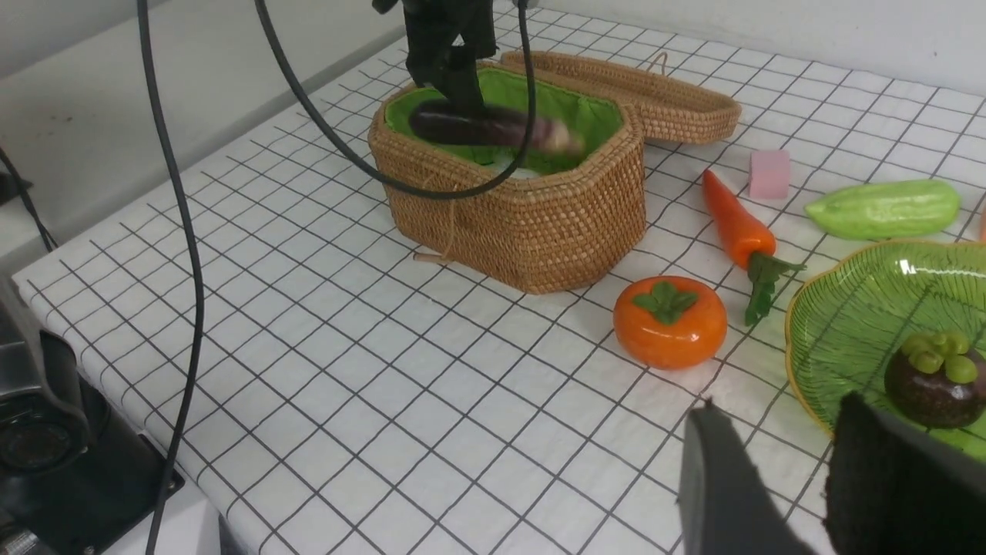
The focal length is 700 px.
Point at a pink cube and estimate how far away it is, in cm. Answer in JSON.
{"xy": [768, 160], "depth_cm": 70.4}
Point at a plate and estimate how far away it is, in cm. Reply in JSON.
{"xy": [905, 287], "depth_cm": 58.7}
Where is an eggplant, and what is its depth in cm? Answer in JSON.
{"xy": [443, 126], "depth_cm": 61.8}
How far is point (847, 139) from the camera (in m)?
0.761
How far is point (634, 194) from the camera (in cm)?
64.7
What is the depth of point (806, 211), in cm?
64.7
